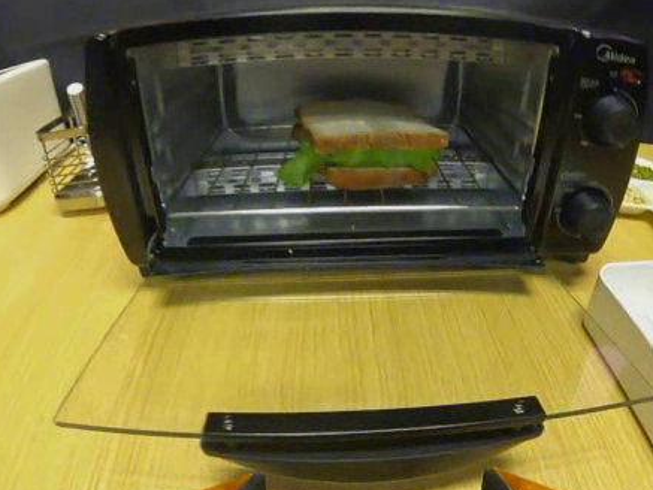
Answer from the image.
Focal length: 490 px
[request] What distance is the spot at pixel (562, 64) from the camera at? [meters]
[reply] 0.233 m
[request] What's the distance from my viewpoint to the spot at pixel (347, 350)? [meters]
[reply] 0.270 m
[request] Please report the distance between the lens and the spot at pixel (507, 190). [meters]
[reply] 0.318 m
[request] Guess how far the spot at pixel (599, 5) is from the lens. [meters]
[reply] 0.566 m
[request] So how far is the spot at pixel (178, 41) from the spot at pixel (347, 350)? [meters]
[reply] 0.223 m
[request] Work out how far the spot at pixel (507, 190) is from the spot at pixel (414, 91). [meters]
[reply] 0.193 m
